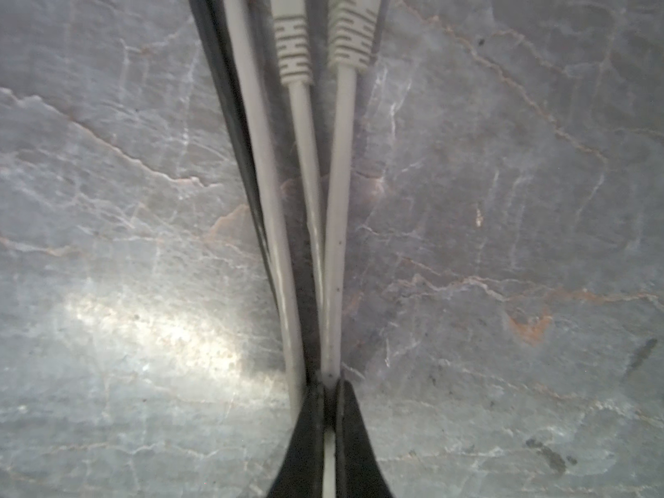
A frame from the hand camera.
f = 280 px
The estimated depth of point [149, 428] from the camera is 10.7 centimeters.
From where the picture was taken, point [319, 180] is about 8.9 centimeters away.
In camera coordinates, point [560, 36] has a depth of 8.9 centimeters.
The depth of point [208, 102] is 8.4 centimeters.
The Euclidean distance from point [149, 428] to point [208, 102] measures 11.3 centimeters.
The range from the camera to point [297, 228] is 9.5 centimeters.
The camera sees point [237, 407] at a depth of 10.9 centimeters.
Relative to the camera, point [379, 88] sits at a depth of 8.8 centimeters.
